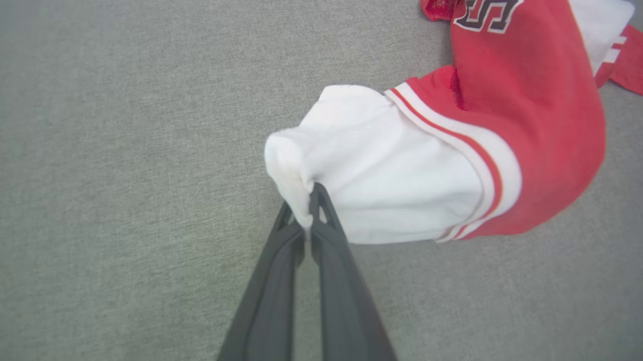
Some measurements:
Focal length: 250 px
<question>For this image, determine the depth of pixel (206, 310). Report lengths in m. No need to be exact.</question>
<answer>0.14</answer>
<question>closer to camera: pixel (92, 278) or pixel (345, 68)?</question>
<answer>pixel (92, 278)</answer>
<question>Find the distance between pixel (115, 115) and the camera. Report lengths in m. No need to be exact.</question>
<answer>0.17</answer>
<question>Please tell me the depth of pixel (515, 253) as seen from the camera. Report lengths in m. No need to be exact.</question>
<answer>0.16</answer>
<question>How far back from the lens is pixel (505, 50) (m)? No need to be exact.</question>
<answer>0.15</answer>
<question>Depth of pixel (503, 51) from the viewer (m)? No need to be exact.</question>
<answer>0.15</answer>
